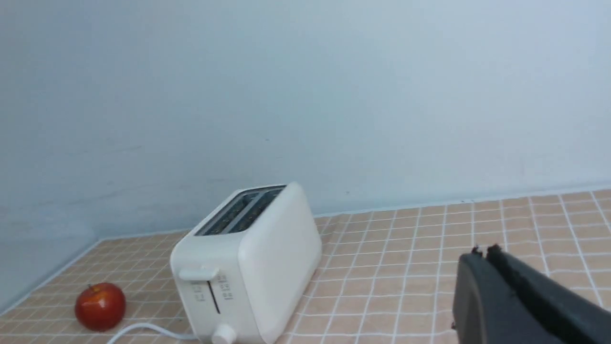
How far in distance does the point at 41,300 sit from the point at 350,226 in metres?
0.677

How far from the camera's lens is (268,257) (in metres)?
0.571

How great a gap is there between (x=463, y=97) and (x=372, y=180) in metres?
0.238

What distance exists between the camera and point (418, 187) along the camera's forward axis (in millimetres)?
861

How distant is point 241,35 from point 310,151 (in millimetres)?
258

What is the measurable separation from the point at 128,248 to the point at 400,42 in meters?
0.794

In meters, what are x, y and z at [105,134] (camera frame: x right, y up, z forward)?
(-0.482, 0.105, 1.005)

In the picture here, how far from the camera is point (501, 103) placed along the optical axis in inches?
29.33

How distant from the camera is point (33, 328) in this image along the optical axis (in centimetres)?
81.9

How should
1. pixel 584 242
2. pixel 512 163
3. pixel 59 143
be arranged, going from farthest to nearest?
pixel 59 143 → pixel 512 163 → pixel 584 242

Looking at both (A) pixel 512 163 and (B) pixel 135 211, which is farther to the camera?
(B) pixel 135 211

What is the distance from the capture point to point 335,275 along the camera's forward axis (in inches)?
29.19

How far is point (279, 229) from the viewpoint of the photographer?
23.74 inches

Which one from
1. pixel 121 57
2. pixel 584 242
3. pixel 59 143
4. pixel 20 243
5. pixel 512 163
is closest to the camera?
pixel 584 242

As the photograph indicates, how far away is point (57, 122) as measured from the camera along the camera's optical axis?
1027 mm

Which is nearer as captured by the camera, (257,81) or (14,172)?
(257,81)

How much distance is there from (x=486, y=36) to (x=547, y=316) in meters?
0.712

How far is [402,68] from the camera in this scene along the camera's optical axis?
0.762m

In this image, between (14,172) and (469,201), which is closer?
(469,201)

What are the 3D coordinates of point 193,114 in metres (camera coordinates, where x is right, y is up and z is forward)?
(-0.257, 0.139, 0.919)

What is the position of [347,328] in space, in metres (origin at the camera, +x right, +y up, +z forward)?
(0.046, -0.208, 0.609)

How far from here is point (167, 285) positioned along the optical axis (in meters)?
0.828

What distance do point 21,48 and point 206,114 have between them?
1.499 feet
